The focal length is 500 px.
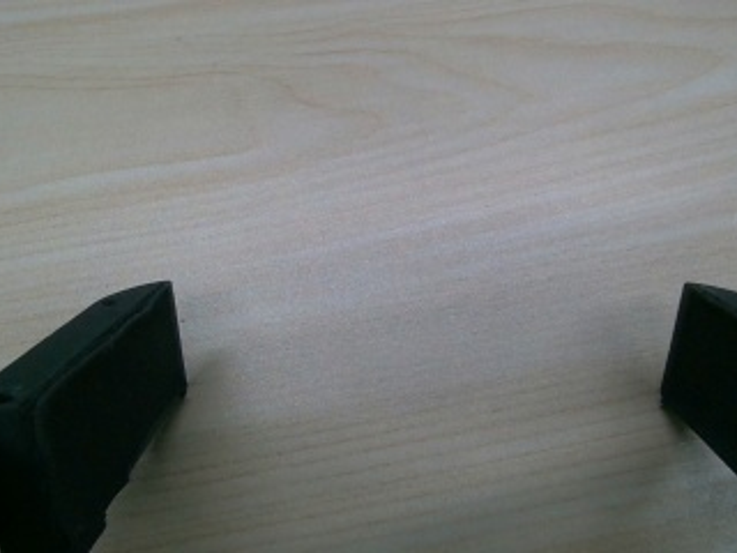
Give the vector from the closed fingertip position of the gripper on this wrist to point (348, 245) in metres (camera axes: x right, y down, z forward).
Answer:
(-0.016, -0.015, 0.001)

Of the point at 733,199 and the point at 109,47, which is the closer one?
the point at 733,199

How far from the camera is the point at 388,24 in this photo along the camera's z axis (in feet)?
0.476

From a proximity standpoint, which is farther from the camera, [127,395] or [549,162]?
[549,162]

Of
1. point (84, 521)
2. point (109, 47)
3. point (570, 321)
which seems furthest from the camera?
point (109, 47)

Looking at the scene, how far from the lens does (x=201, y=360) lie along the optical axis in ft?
0.342

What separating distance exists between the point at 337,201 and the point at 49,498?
8.1 cm

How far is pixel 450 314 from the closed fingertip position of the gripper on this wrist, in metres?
0.009

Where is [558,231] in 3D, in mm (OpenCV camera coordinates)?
(44, -10, 114)

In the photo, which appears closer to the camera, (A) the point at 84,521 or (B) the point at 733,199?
(A) the point at 84,521

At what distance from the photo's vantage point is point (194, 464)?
0.314ft

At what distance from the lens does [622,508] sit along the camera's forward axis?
90mm

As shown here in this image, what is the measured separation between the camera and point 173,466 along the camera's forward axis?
9.6cm

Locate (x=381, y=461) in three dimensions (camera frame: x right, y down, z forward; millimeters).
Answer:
(2, 35, 95)

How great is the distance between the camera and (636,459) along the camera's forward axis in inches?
3.68

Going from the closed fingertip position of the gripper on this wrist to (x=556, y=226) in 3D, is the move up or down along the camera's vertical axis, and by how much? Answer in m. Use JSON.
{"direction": "up", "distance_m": 0.019}

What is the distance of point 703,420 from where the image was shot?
7.8 centimetres

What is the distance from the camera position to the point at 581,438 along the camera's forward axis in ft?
0.313

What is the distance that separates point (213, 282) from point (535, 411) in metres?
0.073

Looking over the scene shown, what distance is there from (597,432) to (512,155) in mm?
67

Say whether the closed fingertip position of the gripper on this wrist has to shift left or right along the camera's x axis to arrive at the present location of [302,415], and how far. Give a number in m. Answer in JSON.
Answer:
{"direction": "left", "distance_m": 0.025}

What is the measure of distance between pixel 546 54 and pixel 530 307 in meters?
0.077

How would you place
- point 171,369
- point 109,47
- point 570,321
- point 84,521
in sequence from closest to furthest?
point 84,521
point 171,369
point 570,321
point 109,47

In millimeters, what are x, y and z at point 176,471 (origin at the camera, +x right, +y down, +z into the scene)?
(-37, 37, 95)

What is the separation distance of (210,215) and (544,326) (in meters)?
0.080

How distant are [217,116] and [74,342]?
0.271 ft

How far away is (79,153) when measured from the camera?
12.8cm
